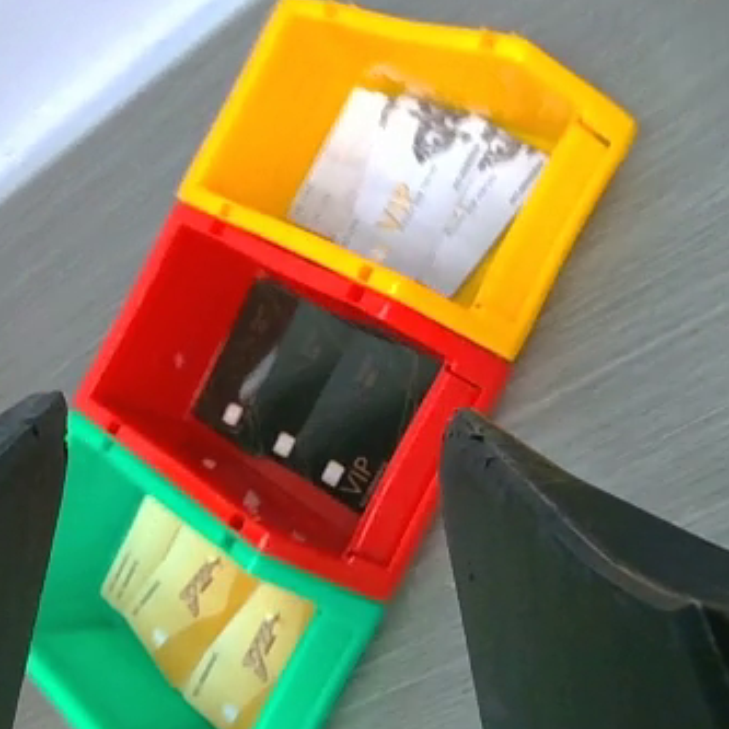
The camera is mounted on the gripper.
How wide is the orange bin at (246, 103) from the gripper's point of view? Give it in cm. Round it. 12 cm
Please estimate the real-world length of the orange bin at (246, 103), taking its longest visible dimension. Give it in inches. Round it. 7 in
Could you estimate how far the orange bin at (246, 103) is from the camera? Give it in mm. 435 mm
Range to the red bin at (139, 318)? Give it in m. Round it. 0.44 m
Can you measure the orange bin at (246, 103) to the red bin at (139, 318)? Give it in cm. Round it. 12 cm
